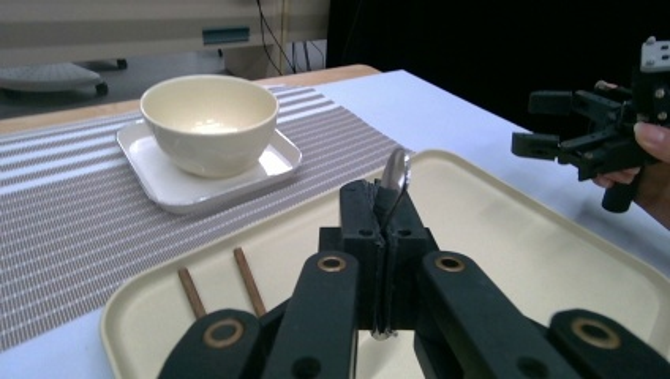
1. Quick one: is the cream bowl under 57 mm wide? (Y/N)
N
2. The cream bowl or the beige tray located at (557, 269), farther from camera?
the cream bowl
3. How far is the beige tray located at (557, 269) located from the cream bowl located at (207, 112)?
370 mm
